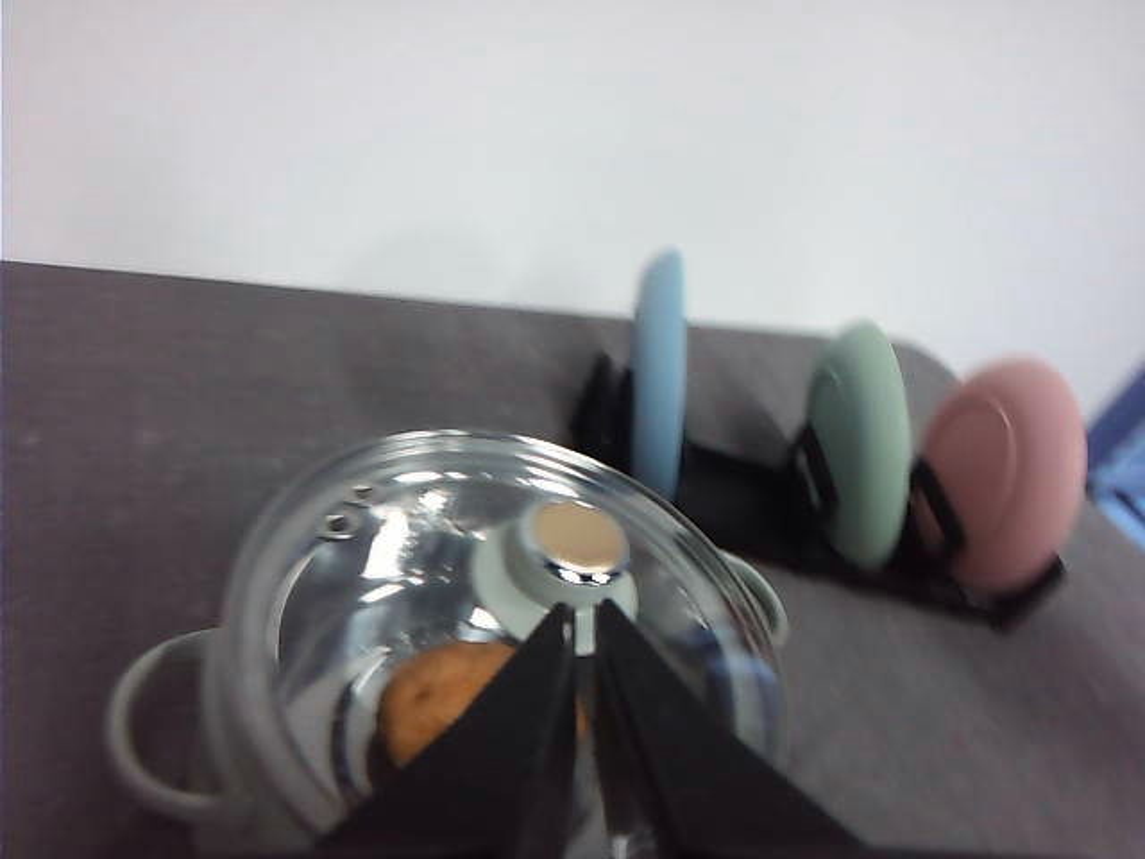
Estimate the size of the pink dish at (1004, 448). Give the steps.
True size ≈ 16.6 cm
Opposite edges: (986, 369), (1037, 575)
Size in pixels = √((1037 - 986)² + (575 - 369)²) = 212 px
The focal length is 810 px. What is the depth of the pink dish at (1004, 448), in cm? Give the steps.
Distance = focal length · true size / size in pixels = 810 · 16.6 / 212 = 63.4 cm
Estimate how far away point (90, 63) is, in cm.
57.3
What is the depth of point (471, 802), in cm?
7.7
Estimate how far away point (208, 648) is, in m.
0.311
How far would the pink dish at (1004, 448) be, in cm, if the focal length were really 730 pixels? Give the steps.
Distance = focal length · true size / size in pixels = 730 · 16.6 / 212 = 57.2 cm
